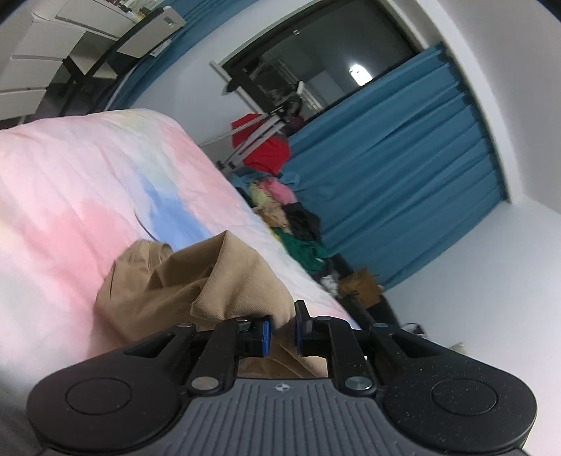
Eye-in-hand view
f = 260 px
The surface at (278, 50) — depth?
64.1 inches

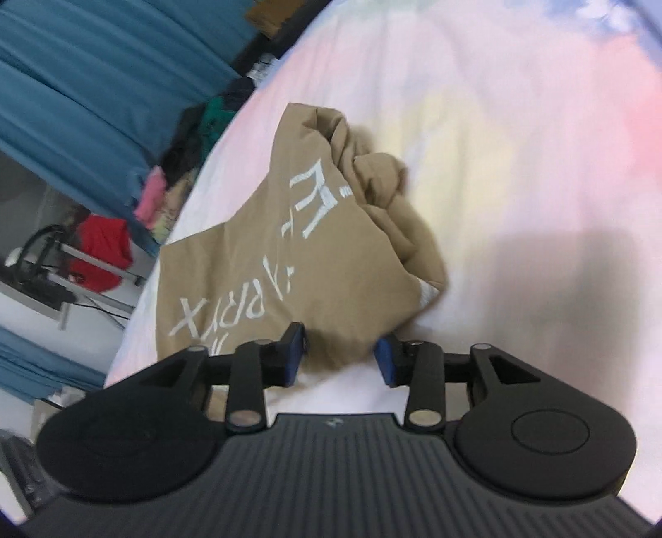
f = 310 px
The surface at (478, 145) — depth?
5.8 inches

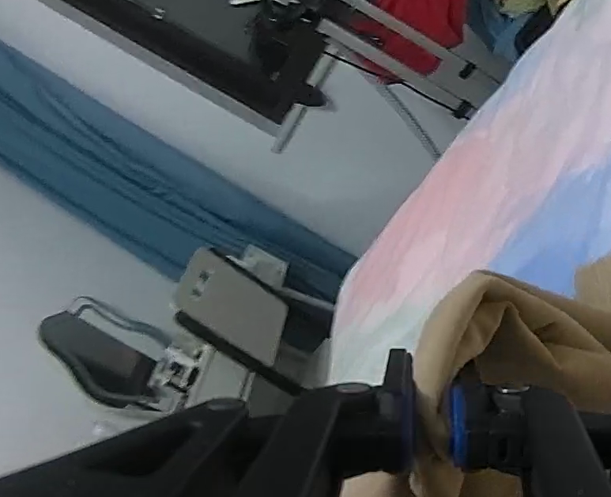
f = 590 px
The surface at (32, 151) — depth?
89.7 inches

